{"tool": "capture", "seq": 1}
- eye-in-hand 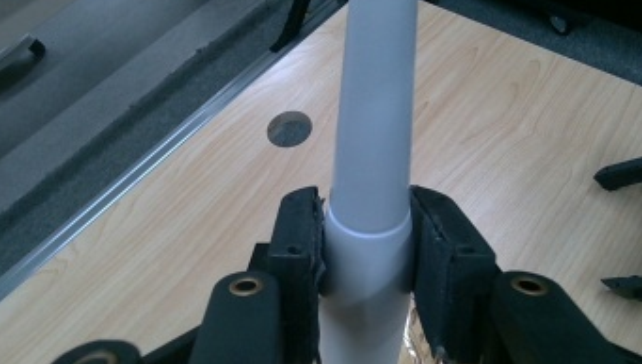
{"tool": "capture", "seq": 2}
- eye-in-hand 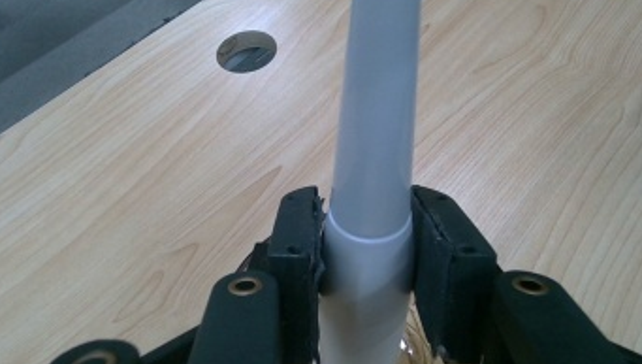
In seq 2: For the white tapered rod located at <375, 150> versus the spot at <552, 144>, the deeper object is the spot at <552, 144>.
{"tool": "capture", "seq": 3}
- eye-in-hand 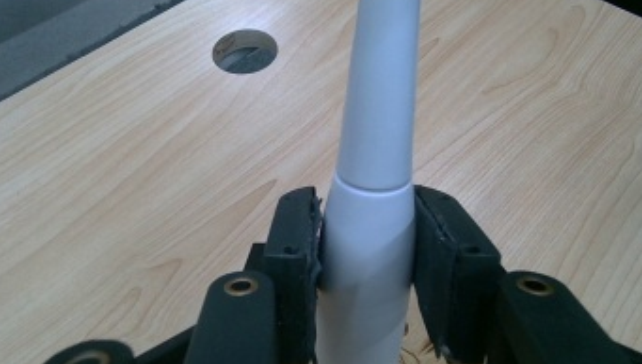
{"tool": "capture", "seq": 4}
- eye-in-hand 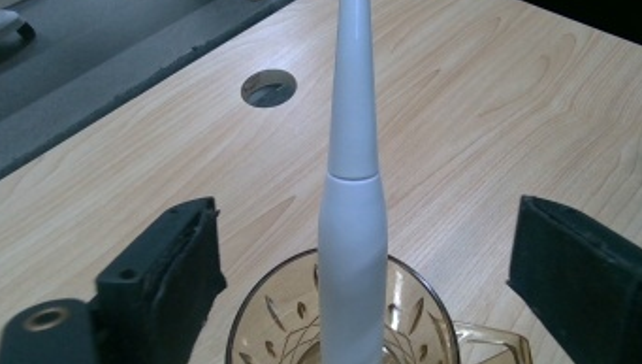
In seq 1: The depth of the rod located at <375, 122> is 82 millimetres.
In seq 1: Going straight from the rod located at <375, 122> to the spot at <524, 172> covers 341 millimetres.
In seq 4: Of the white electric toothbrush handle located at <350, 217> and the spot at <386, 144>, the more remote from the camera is the spot at <386, 144>.
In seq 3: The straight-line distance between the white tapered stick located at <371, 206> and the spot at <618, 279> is 202 millimetres.
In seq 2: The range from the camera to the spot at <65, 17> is 1360 millimetres.
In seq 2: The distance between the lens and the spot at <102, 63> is 1227 millimetres.
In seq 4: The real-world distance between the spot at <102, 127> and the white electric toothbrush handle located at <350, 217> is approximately 310 millimetres.
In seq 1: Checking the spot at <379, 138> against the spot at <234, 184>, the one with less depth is the spot at <379, 138>.
